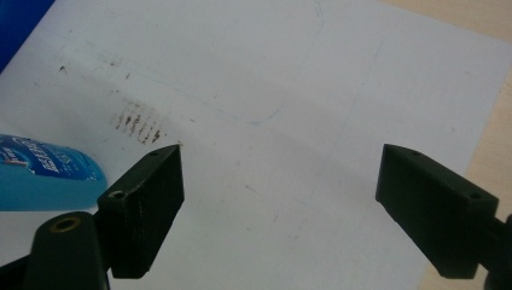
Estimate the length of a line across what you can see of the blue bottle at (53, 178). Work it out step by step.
True size ≈ 6.6 cm
Edge pixels: (53, 145), (53, 209)
Size in the image = 209 − 145 = 64 px
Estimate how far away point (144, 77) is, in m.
0.333
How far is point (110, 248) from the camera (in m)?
0.069
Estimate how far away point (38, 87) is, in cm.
35.6
